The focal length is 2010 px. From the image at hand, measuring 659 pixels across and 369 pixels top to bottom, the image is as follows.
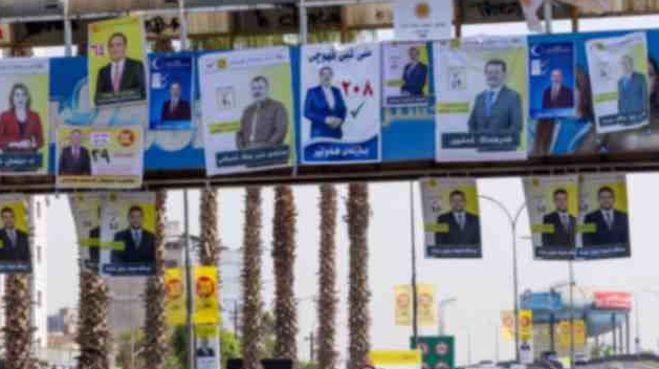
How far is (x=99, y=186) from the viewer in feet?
120

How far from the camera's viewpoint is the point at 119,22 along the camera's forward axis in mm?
36021

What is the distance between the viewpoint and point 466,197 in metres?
36.2

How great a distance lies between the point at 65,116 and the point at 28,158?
102 centimetres

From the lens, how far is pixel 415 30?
34.7 meters

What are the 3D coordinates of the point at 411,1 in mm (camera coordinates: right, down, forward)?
(1404, -3140, 34583)

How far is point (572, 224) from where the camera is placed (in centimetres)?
3575

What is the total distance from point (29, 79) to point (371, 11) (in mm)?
6433

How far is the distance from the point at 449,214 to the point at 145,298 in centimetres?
2518

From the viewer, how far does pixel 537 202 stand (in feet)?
118

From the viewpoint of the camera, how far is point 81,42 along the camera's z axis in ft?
127

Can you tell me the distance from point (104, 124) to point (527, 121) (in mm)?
7752

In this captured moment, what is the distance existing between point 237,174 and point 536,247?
5.54m

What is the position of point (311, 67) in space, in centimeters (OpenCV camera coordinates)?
(-31, -205, 3540)

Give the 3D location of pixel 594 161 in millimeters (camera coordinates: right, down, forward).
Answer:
(4636, -394, 35163)

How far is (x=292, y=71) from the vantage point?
35.6 m

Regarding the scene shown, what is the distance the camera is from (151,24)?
39490mm

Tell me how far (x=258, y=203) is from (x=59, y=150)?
33.8m
